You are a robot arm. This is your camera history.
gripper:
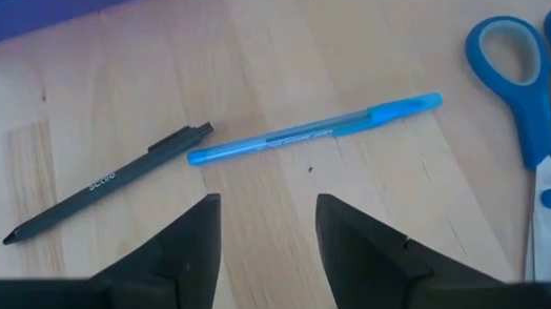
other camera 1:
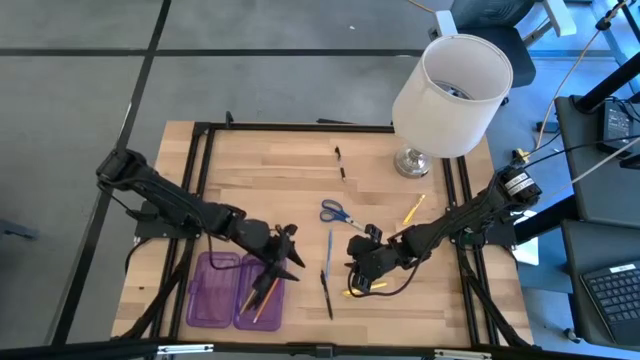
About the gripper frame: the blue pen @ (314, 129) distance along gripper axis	100 millimeters
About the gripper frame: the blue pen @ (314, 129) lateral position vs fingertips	Right 34 millimeters
